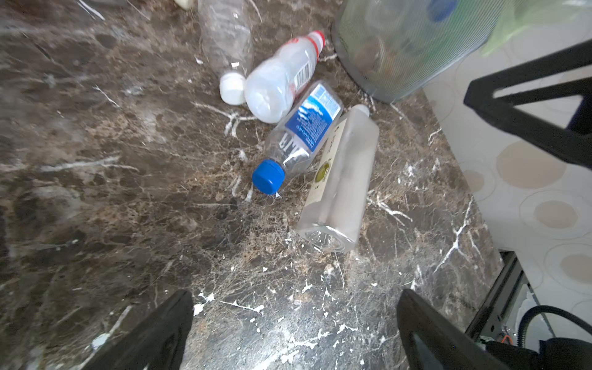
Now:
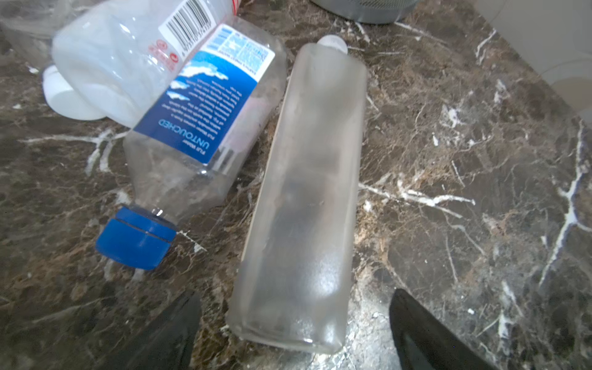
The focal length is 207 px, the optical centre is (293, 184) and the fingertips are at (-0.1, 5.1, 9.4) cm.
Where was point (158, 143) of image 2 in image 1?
[295, 136]
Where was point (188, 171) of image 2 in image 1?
[303, 153]
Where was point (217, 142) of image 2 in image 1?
[316, 144]
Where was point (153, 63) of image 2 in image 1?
[289, 94]
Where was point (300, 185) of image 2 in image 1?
[347, 175]
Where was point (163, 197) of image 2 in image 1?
[288, 161]
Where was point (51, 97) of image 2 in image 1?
[226, 90]
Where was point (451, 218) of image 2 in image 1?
[399, 224]
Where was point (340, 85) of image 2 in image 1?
[367, 136]
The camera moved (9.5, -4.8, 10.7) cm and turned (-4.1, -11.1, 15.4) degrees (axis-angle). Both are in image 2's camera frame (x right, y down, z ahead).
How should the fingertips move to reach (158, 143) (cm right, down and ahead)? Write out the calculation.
In image 1: (295, 136)
Lens distortion: small
Corrected for the turn = (295, 136) rotated by (4.1, 11.1, -15.4) degrees = (320, 115)
Shift in x = 320 - 158 = 162 px
Pixels from centre = 320 - 293 = 27 px
Depth = (focal length * move right - pixels from centre * move ahead) / shift = (207 * 9.5 - 27 * 10.7) / 162 = (1966.5 - 288.9) / 162 = 1677.6 / 162 = 10.4 cm
Right of the camera ≈ -6.8 cm
Down from the camera ≈ -1.9 cm
Offset = (right, down, depth) - fingertips = (-6.8, -1.9, 10.4) - (-0.1, 5.1, 9.4) = (-6.7, -7.0, 1.0) cm
Between the fingers? no
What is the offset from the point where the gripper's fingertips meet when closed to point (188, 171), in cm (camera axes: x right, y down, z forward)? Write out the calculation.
In image 1: (303, 153)
Lens distortion: small
Corrected for the turn = (303, 153) rotated by (4.1, 11.1, -15.4) degrees = (333, 130)
Shift in x = 333 - 188 = 145 px
Pixels from centre = 333 - 293 = 40 px
Depth = (focal length * move right - pixels from centre * move ahead) / shift = (207 * 9.5 - 40 * 10.7) / 145 = (1966.5 - 428) / 145 = 1538.5 / 145 = 10.6 cm
Right of the camera = (x - centre x) * depth / focal length = (188 - 293) * 10.6 / 207 = -5.4 cm
Down from the camera = (y - centre y) * depth / focal length = (171 - 184) * 10.6 / 207 = -0.7 cm
Offset = (right, down, depth) - fingertips = (-5.4, -0.7, 10.6) - (-0.1, 5.1, 9.4) = (-5.3, -5.8, 1.2) cm
Between the fingers? no
